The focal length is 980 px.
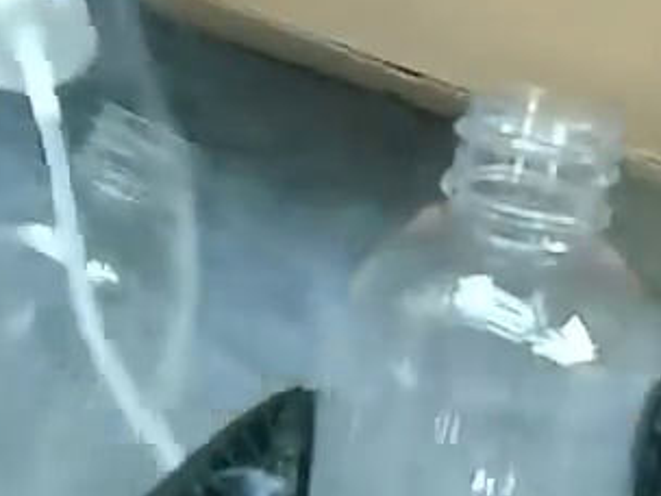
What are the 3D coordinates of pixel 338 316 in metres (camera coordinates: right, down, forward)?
(0.002, 0.014, 0.196)

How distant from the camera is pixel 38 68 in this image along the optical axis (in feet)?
0.586

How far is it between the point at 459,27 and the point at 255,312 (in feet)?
0.228

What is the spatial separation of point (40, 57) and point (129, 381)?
64 mm

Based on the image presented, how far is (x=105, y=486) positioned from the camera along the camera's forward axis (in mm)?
202

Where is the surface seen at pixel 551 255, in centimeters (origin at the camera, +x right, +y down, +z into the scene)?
(2.6, 0.1, 11.5)

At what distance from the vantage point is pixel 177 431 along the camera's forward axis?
20.0 cm

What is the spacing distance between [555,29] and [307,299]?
0.238ft

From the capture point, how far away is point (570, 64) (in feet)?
0.617

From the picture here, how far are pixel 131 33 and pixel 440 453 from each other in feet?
0.387

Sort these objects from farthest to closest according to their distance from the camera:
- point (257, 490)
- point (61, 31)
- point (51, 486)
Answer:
point (51, 486)
point (61, 31)
point (257, 490)

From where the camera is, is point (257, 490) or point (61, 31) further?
point (61, 31)

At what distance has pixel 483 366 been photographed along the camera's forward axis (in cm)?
12.1

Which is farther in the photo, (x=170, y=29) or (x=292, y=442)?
(x=170, y=29)

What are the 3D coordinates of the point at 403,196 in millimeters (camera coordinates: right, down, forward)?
(14, -10, 194)

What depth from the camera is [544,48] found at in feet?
0.620

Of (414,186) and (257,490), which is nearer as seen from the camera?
(257,490)

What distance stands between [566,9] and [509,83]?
0.061 ft

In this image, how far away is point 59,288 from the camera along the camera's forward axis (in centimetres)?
20.5

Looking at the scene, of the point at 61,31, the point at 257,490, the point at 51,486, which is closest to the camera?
the point at 257,490

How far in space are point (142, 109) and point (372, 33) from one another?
49 mm

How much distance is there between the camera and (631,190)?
0.186m

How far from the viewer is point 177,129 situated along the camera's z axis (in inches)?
7.99
